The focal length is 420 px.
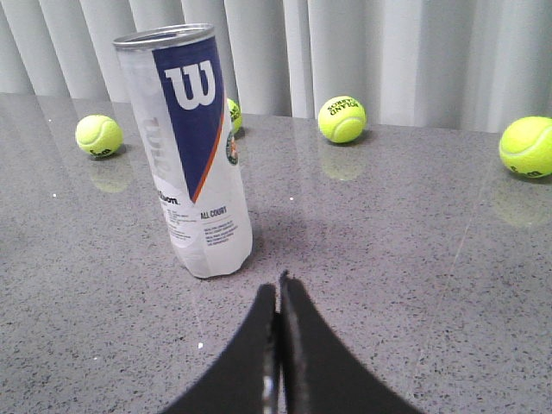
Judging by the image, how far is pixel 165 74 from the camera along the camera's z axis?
287 millimetres

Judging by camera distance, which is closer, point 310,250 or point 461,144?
point 310,250

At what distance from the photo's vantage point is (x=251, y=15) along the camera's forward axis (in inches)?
28.00

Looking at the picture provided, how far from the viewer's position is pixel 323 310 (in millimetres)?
337

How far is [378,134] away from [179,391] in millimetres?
470

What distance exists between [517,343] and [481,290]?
0.054m

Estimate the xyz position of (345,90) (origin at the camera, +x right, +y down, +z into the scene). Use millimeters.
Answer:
(119, -176, 699)

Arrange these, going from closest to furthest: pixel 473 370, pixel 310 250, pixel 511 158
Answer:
pixel 473 370
pixel 310 250
pixel 511 158

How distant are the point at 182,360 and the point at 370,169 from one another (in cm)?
33.8

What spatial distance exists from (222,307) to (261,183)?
0.223 meters

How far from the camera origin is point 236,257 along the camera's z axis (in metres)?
0.382

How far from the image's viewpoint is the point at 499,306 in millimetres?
321

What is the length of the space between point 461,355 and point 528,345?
0.046 m

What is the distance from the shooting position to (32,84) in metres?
1.118

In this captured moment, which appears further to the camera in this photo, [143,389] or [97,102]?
[97,102]

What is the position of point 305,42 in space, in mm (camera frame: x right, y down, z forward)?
(52, -248, 686)

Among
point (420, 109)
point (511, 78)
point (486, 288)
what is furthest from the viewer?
point (420, 109)

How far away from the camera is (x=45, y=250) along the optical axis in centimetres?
46.5

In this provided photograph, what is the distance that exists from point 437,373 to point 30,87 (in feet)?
3.964

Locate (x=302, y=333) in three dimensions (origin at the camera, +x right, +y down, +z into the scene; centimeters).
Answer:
(0.6, 2.7, 8.5)

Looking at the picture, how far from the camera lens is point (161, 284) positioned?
38.9cm

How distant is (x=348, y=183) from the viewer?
1.699ft
